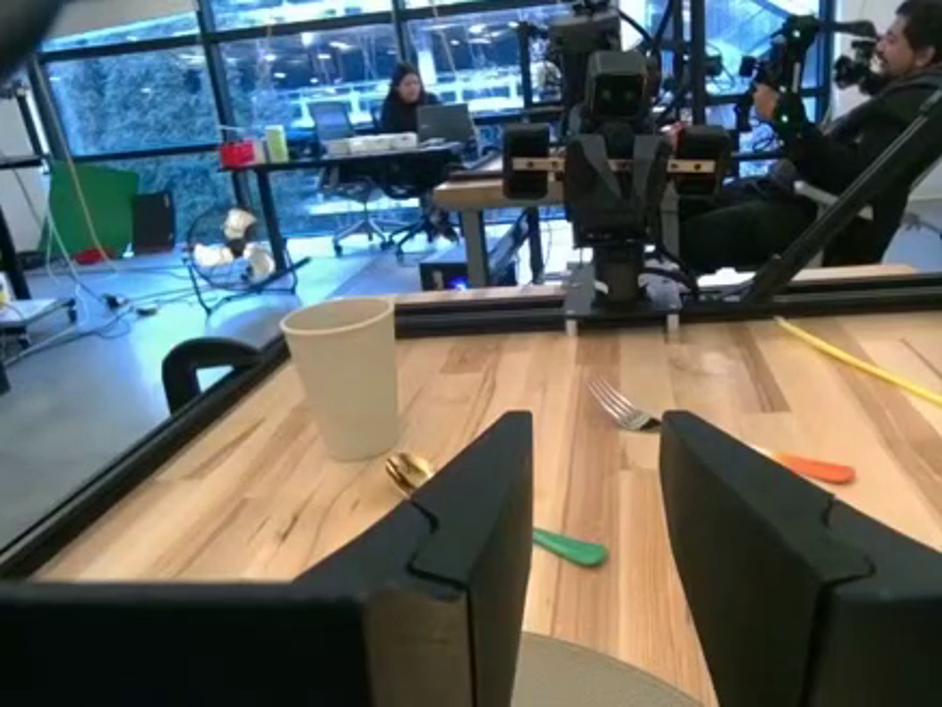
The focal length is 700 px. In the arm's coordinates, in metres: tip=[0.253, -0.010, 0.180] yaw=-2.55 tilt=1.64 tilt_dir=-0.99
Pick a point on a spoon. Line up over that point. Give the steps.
Spoon: pixel (576, 550)
Going straight down, the gripper lands: below the picture
Offset right in the picture ~ -0.011 m
Offset up in the picture ~ 0.251 m
Picture right, in the arm's axes = (cos(yaw), sin(yaw)) = (cos(-2.55), sin(-2.55)) = (-0.830, -0.558)
Picture up, in the arm's axes = (-sin(yaw), cos(yaw)) = (0.558, -0.830)
Move = offset right * picture right + offset up * picture up = -0.011 * (-0.830, -0.558) + 0.251 * (0.558, -0.830) = (0.149, -0.202) m
Goal = tip + move = (0.253, -0.010) + (0.149, -0.202) = (0.402, -0.212) m
Length of the move = sqrt(0.149**2 + (-0.202)**2) = 0.251 m
Lined up already (within 0.02 m)? 0.251 >= 0.02, so no
